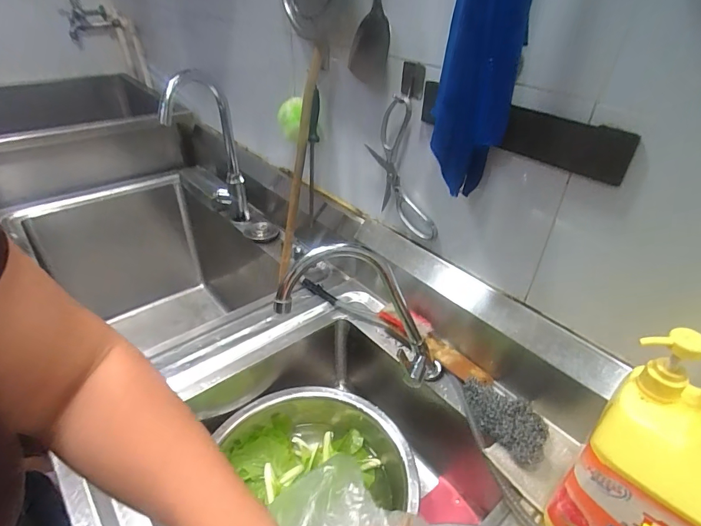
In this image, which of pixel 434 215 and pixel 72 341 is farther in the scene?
pixel 434 215

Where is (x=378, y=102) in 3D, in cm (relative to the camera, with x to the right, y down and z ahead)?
(4.6, -25.5, 66.9)

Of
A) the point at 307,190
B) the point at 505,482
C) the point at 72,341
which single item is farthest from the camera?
the point at 307,190

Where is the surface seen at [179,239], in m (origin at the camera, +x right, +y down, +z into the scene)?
(-0.552, -0.075, 1.372)

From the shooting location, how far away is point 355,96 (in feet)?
2.335

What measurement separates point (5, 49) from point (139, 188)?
830 mm

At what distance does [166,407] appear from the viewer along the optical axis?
0.321 m

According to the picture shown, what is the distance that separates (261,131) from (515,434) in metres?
1.149

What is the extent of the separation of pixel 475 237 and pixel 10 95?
1.748m

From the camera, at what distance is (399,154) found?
2.225ft

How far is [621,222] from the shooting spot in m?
0.650

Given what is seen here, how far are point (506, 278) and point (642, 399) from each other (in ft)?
1.270

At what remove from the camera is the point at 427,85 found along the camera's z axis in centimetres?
59.8

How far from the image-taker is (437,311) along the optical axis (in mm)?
703

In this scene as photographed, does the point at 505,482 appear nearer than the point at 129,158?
Yes

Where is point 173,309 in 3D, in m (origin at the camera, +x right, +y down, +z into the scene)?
(-0.581, 0.155, 1.381)

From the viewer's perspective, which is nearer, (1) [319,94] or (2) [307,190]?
(1) [319,94]

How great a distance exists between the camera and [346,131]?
757mm

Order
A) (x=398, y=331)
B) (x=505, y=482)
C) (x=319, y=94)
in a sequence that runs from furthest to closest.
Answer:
1. (x=319, y=94)
2. (x=398, y=331)
3. (x=505, y=482)

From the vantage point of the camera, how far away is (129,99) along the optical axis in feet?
5.291

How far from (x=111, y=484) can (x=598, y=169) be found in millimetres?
555

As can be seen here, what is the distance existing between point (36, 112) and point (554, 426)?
191.9 centimetres

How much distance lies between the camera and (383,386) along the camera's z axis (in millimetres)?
890
